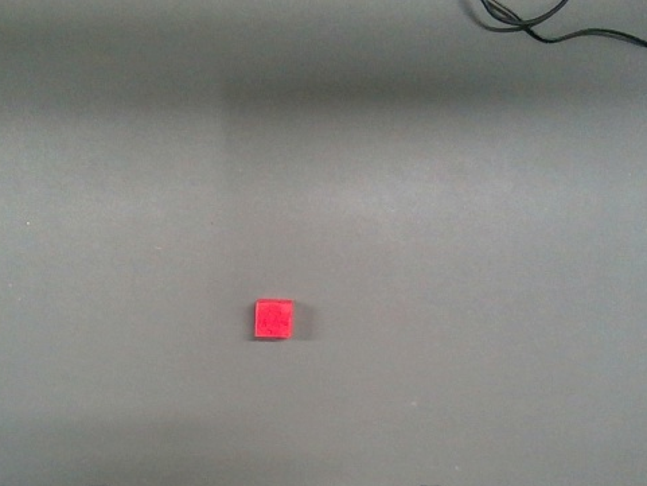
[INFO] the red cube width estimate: 4 centimeters
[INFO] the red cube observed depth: 54 centimeters
